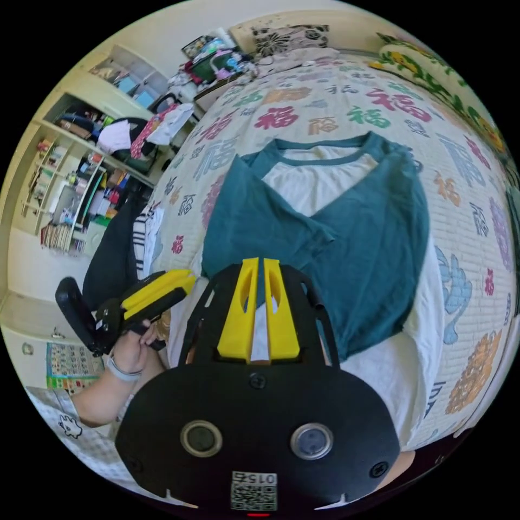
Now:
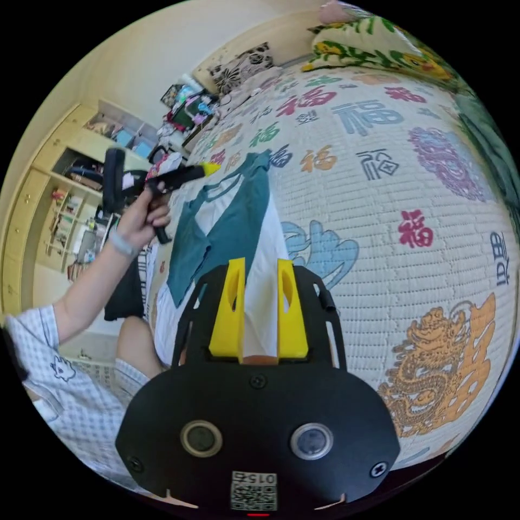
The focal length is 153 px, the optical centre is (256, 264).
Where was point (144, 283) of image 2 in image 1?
[141, 262]
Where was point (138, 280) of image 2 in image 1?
[133, 258]
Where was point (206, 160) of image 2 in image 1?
[256, 112]
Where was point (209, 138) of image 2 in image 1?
[245, 92]
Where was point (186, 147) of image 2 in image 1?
[198, 100]
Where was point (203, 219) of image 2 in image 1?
[288, 187]
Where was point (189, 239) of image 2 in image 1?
[262, 212]
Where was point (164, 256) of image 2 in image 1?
[182, 228]
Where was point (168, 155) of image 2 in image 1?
[177, 105]
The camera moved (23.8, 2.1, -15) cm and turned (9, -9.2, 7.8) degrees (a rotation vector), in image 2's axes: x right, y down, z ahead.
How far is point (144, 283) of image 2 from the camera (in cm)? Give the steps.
In image 1: (141, 262)
Lens distortion: too large to triangulate
Depth ≈ 61.0 cm
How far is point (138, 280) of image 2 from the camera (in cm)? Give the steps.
In image 1: (133, 258)
Lens distortion: too large to triangulate
Depth ≈ 59.2 cm
